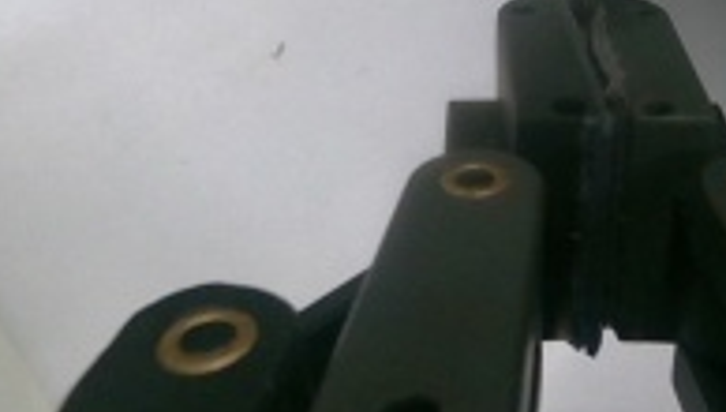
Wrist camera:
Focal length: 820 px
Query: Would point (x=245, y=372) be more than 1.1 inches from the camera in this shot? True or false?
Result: true
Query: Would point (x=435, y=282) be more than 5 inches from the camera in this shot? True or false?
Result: false
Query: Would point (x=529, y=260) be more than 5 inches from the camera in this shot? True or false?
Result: false
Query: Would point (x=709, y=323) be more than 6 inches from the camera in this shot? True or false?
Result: false
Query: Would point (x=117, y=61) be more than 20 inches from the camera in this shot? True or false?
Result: false
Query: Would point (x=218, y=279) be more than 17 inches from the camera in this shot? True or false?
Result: false
